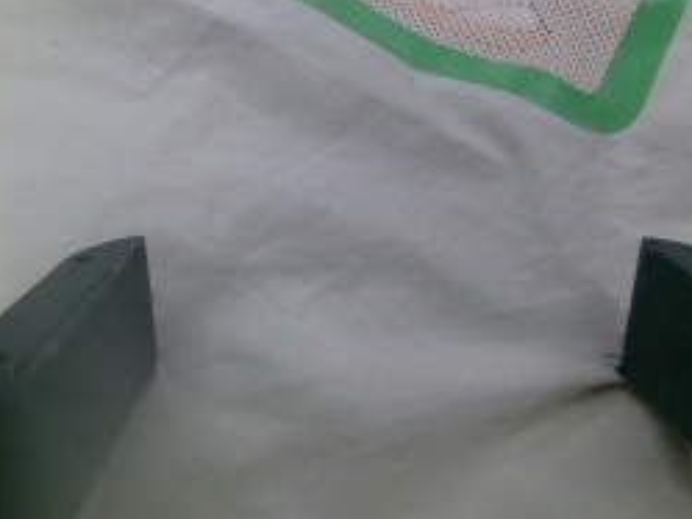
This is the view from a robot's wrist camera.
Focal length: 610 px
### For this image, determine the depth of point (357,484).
9.1 cm

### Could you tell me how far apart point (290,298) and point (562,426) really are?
4.8 cm

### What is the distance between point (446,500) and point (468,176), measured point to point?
5.7 cm

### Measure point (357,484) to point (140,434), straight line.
3.4 cm

